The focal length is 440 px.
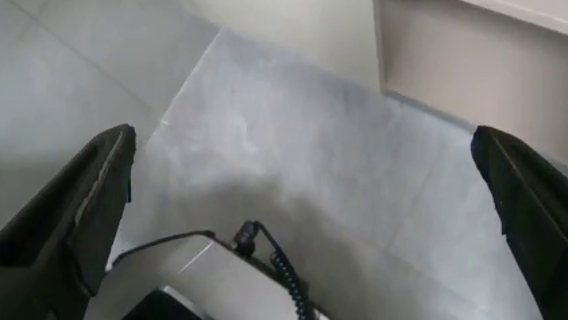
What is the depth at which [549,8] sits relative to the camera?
16.15 inches

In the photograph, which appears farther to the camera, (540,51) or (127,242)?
(127,242)

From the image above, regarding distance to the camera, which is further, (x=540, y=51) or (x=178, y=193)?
(x=178, y=193)

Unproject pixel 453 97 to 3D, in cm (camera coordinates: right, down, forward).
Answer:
(26.1, -9.5, 67.7)

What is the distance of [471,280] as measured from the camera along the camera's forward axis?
711 millimetres

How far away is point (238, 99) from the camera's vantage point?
3.003 feet

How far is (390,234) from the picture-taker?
76.9 cm

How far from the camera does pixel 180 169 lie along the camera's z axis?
92.2cm

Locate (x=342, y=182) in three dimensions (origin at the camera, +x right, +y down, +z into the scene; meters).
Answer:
(0.107, 0.042, 0.818)

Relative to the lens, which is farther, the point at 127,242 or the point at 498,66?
the point at 127,242

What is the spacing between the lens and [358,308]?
2.480 ft

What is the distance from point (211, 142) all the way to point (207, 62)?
0.594 ft

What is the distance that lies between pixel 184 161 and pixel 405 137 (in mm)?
449

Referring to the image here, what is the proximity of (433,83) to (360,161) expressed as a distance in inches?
7.81

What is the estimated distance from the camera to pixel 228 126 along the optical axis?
2.983ft

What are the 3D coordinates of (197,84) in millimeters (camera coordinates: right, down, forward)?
(-188, -165, 951)

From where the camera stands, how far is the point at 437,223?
74.6 cm

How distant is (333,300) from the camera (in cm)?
76.9

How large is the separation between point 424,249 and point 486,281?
0.338 ft

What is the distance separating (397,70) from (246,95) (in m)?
0.328

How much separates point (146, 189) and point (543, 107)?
0.745m
